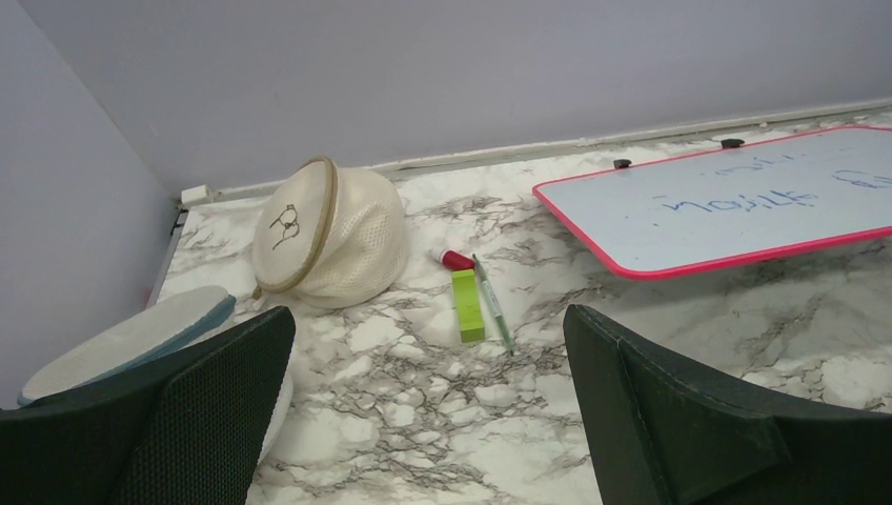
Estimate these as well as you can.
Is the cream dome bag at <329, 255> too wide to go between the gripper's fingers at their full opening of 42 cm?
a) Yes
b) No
b
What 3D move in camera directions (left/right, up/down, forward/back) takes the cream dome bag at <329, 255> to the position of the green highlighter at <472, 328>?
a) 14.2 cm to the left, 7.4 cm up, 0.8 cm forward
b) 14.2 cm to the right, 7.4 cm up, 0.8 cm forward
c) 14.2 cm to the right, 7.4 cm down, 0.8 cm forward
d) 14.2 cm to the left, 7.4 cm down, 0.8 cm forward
c
